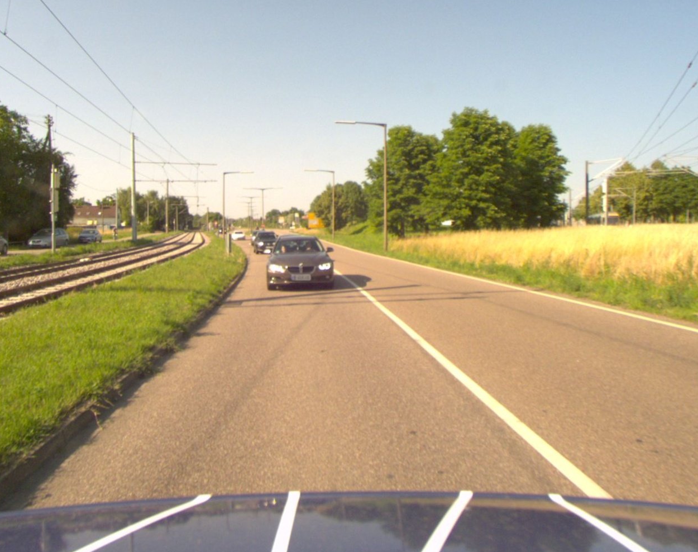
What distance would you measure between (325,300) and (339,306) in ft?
2.55

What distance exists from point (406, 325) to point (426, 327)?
0.35 m

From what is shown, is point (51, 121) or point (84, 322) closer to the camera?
point (84, 322)

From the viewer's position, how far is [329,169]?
63308mm

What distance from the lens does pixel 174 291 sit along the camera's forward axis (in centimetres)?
1117

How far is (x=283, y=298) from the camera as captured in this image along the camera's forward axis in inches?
504

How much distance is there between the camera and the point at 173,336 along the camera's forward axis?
7.35m

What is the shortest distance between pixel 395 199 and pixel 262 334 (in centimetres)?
3847

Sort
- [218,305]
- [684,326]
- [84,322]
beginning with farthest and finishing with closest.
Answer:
[218,305], [684,326], [84,322]

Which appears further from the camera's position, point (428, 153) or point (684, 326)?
point (428, 153)

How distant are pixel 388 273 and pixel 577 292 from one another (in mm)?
7568

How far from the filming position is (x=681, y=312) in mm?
8806

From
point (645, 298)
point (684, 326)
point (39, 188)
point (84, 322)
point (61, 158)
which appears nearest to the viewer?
point (84, 322)

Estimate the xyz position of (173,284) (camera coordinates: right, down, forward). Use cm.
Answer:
(-454, 22, 1265)

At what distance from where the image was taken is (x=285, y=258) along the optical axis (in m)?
13.8

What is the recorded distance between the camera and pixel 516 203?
4461 cm

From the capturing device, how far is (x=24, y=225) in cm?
4085

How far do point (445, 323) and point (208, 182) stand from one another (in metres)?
41.0

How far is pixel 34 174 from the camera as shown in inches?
1606

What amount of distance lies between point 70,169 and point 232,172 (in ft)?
67.4

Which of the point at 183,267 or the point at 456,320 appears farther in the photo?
the point at 183,267

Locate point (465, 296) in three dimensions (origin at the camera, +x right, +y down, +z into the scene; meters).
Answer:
(2.56, 0.43, 11.95)

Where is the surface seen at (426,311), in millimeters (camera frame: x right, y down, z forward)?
(1395, 647, 9891)
